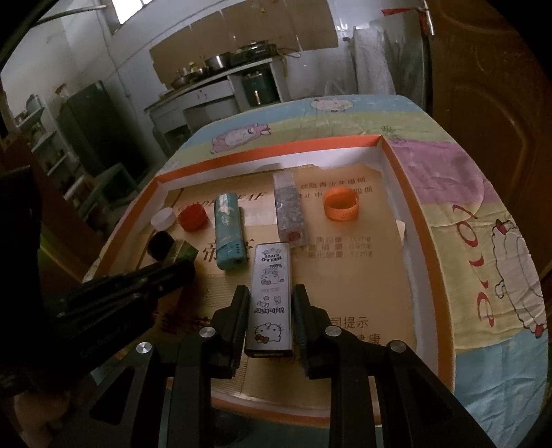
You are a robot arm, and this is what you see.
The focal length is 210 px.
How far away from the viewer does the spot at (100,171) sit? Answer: 1758 mm.
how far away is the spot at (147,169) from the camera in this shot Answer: 2377 mm.
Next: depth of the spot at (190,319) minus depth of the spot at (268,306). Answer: 31 mm.
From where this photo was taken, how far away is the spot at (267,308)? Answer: 113 mm.
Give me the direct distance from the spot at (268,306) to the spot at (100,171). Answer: 2667 mm.
